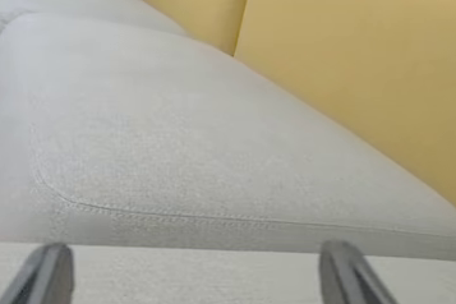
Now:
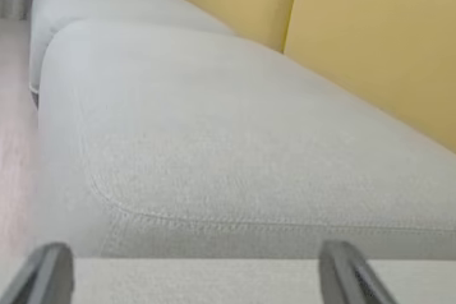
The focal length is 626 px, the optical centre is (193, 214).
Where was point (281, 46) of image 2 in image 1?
[232, 49]
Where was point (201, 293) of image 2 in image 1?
[135, 276]
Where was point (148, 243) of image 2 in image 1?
[90, 232]
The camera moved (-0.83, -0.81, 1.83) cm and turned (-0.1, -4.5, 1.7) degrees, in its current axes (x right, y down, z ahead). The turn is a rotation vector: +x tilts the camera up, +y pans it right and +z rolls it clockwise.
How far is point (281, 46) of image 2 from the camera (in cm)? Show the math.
Same point in image 1: (232, 49)
Lens distortion: small
Without the rotation = (232, 49) rotated by (0.1, 4.5, -1.7) degrees = (277, 45)
Parallax in x = 277 - 281 = -4 px, too small to triangulate
Depth ≈ 167.1 cm
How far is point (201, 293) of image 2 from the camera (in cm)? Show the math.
Same point in image 1: (135, 276)
Lens distortion: small
Without the rotation = (135, 276) rotated by (0.1, 4.5, -1.7) degrees = (186, 276)
Parallax in y = 276 - 293 = -17 px
Pixels from centre = 276 - 214 = 62 px
Depth = (focal length · move down - pixels from centre · move ahead) / parallax = (626 · (-0.81) - 62 · 1.83) / (-17) = (-507.06 - 113.46) / (-17) = -620.52 / (-17) = 36.5 cm
